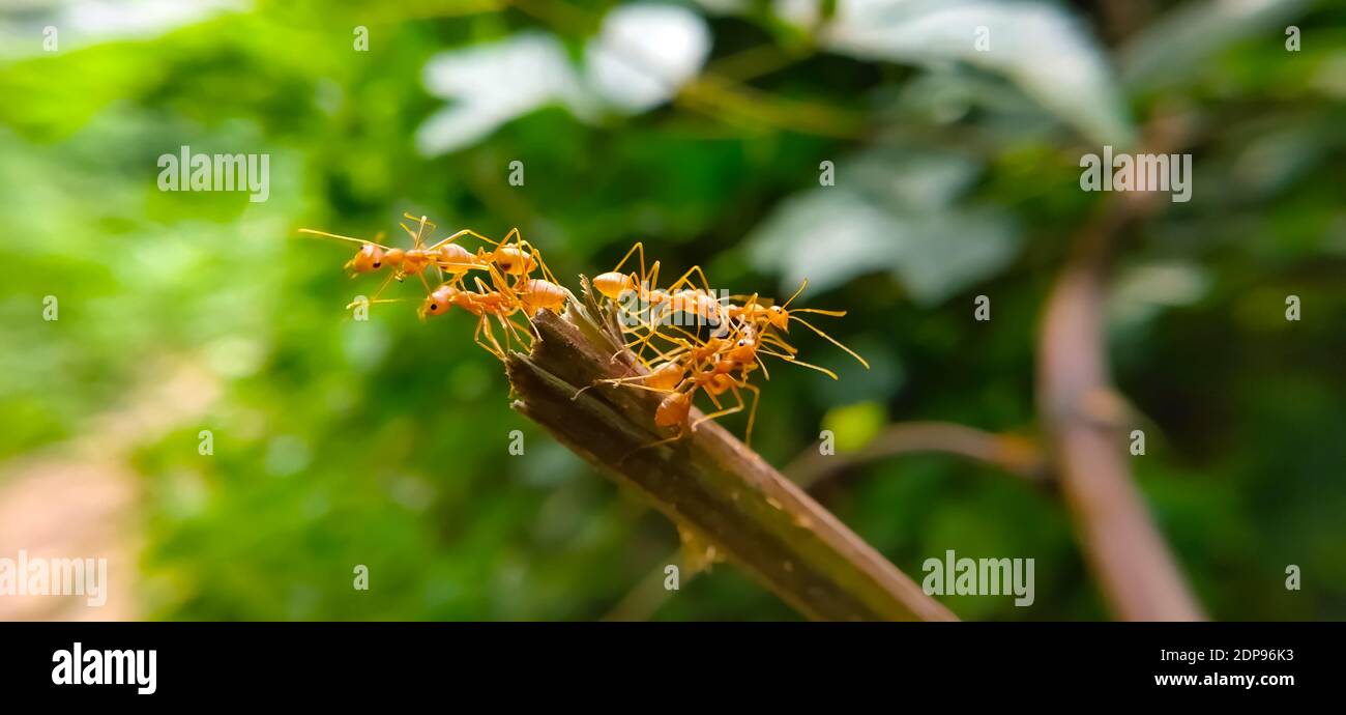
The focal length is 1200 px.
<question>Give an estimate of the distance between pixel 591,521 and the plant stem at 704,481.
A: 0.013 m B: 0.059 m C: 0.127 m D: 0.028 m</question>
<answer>C: 0.127 m</answer>
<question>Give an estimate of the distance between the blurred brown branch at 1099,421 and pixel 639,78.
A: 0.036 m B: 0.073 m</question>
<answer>B: 0.073 m</answer>
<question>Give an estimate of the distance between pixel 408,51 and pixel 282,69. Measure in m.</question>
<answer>0.019 m</answer>
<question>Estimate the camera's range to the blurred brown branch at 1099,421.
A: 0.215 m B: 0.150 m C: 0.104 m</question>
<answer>B: 0.150 m</answer>
